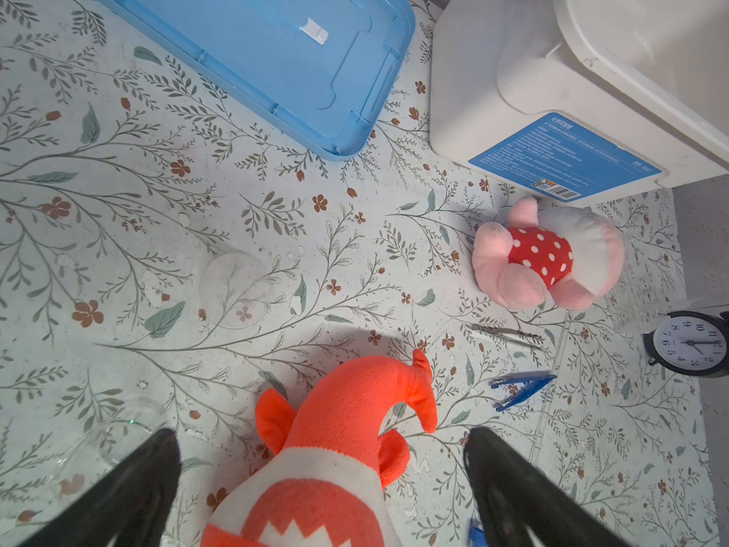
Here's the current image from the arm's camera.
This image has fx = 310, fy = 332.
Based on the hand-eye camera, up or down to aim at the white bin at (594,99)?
Up

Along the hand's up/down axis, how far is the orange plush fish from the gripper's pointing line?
Down 4.2 in

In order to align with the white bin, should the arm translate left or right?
Right

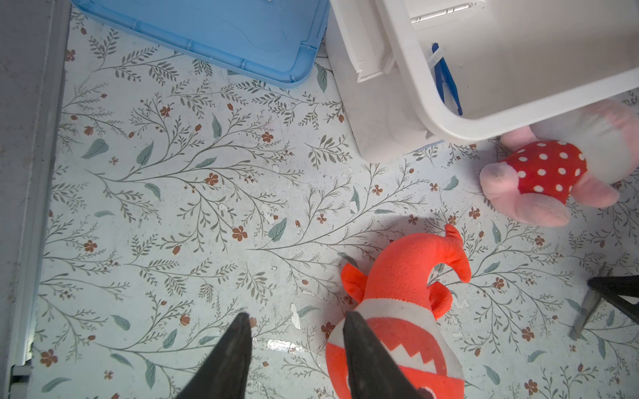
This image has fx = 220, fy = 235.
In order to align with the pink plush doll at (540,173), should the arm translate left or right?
Right

